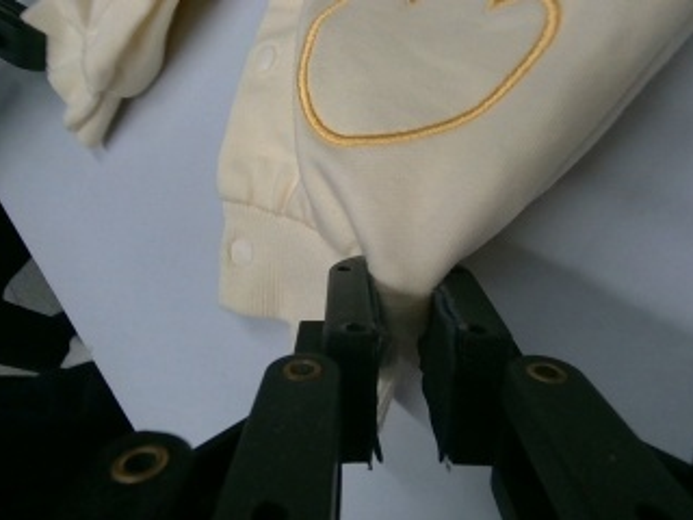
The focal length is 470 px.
Comparing the cuff at 269,261 with the surface at 198,228, the nearer to the camera is the cuff at 269,261.
Comparing the surface at 219,126 with the surface at 349,347, the nearer to the camera is the surface at 349,347.
Comparing the surface at 613,135 with the surface at 406,224, the nearer to the camera is the surface at 406,224.
